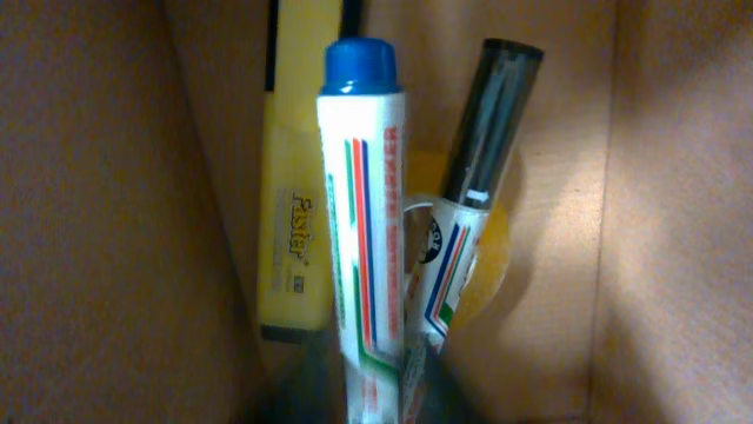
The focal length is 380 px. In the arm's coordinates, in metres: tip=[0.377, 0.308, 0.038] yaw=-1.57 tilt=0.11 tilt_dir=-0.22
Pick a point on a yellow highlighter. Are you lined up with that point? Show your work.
Yellow highlighter: pixel (294, 270)
Where the gripper would land: (372, 351)
Gap right in the image ≈ -0.025 m
Gap up in the image ≈ 0.005 m
Image right, in the arm's axes = (cos(yaw), sin(yaw)) = (cos(-1.57), sin(-1.57)) = (0.001, -1.000)
Image up, in the arm's axes = (-sin(yaw), cos(yaw)) = (1.000, 0.001)
Move = gap right × image right + gap up × image up = -0.025 × (0.001, -1.000) + 0.005 × (1.000, 0.001) = (0.005, 0.025) m
Goal = tip + move = (0.377, 0.308) + (0.005, 0.025) = (0.382, 0.333) m
Distance to move = √(0.005² + 0.025²) = 0.025 m
Lined up (within 0.02 m)? 0.025 ≥ 0.02, so no
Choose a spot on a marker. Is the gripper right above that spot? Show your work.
Marker: pixel (511, 59)
Where the gripper would land: (372, 351)
Gap right in the image ≈ 0.027 m
Gap up in the image ≈ 0.068 m
Image right, in the arm's axes = (cos(yaw), sin(yaw)) = (cos(-1.57), sin(-1.57)) = (0.001, -1.000)
Image up, in the arm's axes = (-sin(yaw), cos(yaw)) = (1.000, 0.001)
Move = gap right × image right + gap up × image up = 0.027 × (0.001, -1.000) + 0.068 × (1.000, 0.001) = (0.068, -0.027) m
Goal = tip + move = (0.377, 0.308) + (0.068, -0.027) = (0.445, 0.281) m
Distance to move = √(0.068² + (-0.027)²) = 0.073 m
Lined up (within 0.02 m)? 0.073 ≥ 0.02, so no
